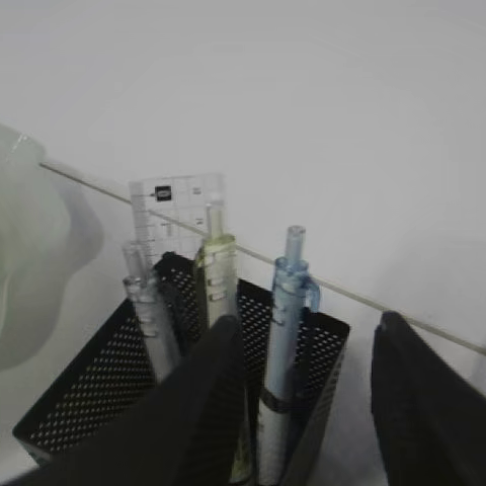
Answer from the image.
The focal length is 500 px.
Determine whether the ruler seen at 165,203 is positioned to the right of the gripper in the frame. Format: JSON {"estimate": false}
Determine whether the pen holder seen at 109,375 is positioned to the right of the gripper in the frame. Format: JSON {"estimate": false}
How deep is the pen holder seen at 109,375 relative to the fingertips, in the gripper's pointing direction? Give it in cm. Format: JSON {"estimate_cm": 3.2}
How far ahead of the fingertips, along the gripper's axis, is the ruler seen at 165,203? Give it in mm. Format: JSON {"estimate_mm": 51}
